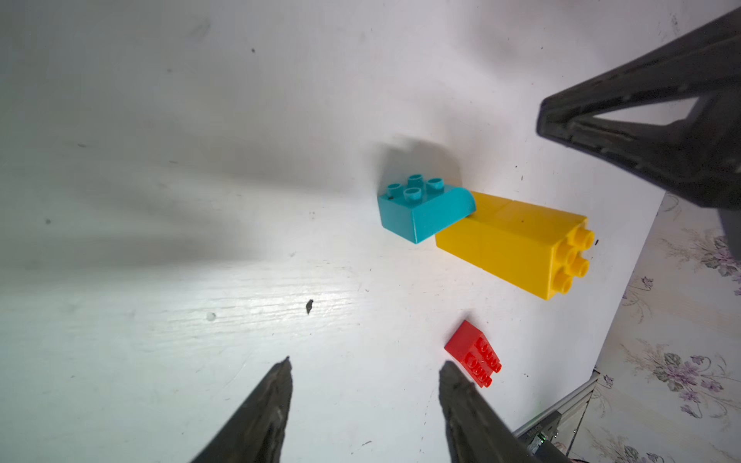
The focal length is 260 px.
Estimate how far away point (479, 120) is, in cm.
18.1
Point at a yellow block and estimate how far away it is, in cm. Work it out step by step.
Position in the image: (526, 242)
Edges: (500, 277), (534, 205)
Size in pixels = sqrt((534 - 500)^2 + (277 - 205)^2) = 80 px
Physical size ≈ 4.2 cm
Distance from the camera = focal length * physical size / size in pixels = 260 * 4.2 / 80 = 13.7 cm
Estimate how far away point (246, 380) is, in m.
0.143
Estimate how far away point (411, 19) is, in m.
0.136
